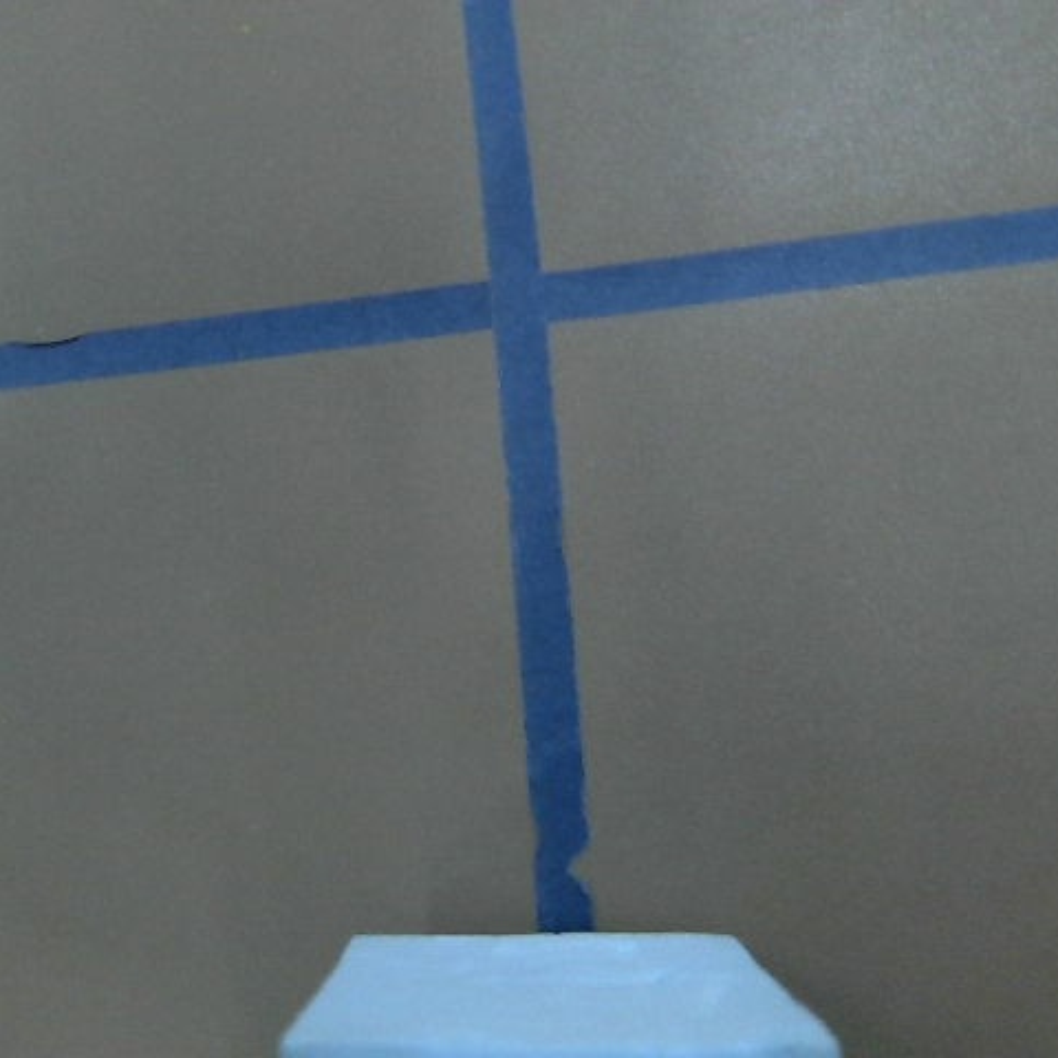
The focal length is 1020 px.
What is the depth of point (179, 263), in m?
0.21
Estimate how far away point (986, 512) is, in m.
0.17
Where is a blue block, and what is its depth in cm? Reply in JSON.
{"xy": [571, 992], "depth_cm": 13.2}
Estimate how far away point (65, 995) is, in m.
0.18
